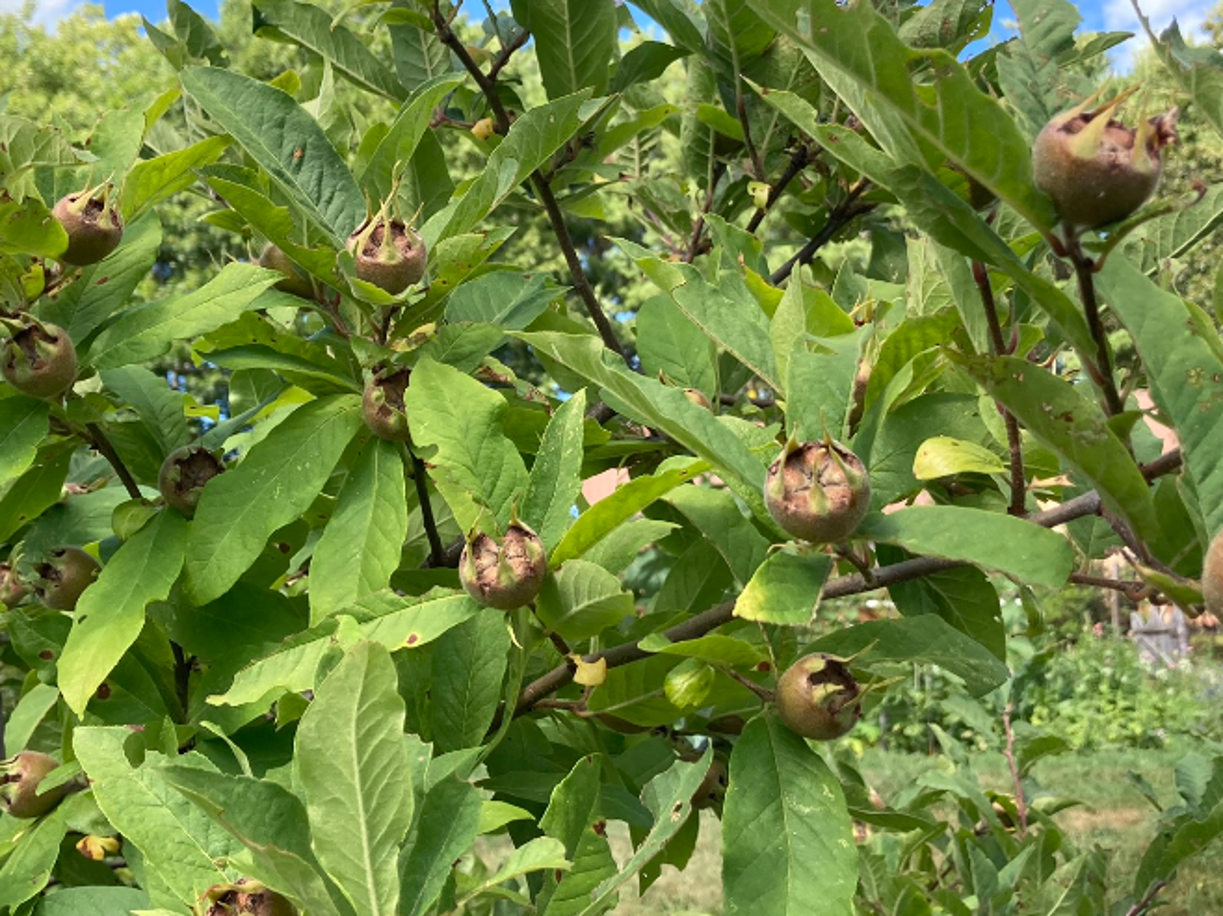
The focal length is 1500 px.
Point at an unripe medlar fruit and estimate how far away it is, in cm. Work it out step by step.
Location: (1101, 162)
Edges: (1038, 183), (1173, 140)
Apparent span = √((1173 − 1038)² + (183 − 140)²) = 142 px
Actual span ≈ 3.7 cm
Distance from the camera = focal length × actual span / apparent span = 1500 × 3.7 / 142 = 39.1 cm
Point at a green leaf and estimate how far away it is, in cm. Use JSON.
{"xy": [790, 879], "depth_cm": 46.8}
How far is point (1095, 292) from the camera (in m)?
0.41
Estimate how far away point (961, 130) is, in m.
0.38
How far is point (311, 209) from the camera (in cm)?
54.2
